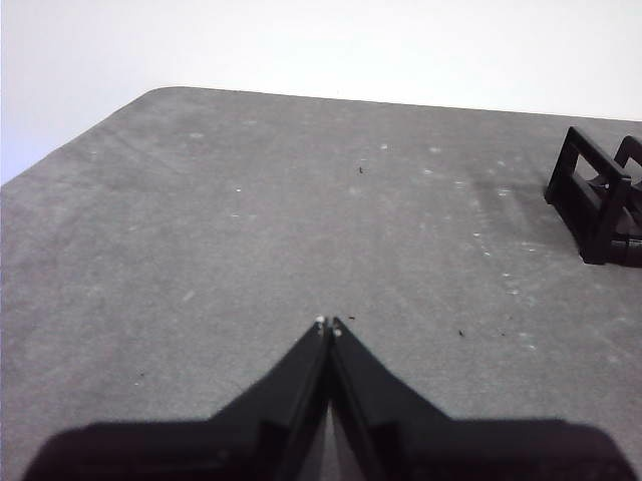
Tell me how far into the scene the rack at (597,200) sits, measured from the camera. Round it.
approx. 39 cm
In this picture, how far from the camera is the surface at (291,228)? Round it.
approx. 40 cm
Less than 90 cm between the lens and the surface at (165,122)? (yes/no)
yes
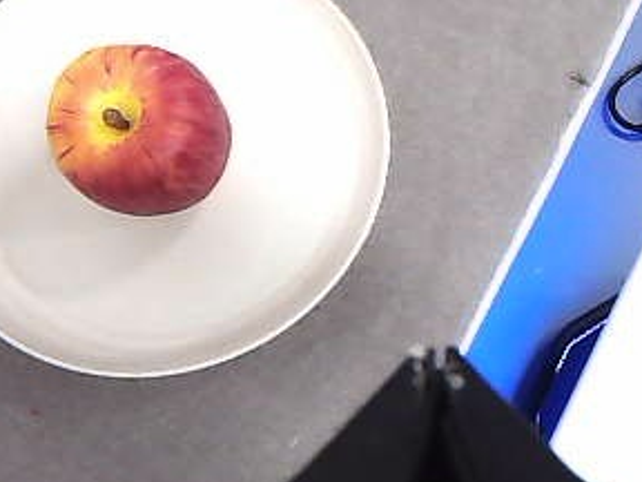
Tell me how far into the scene the yellow plate at (273,199) sits, measured from the camera. Round it.
approx. 46 cm
In this picture, how far from the camera is the surface at (23,208)? Round it.
approx. 47 cm
Less than 60 cm between the lens and the surface at (179,157)? (yes/no)
yes
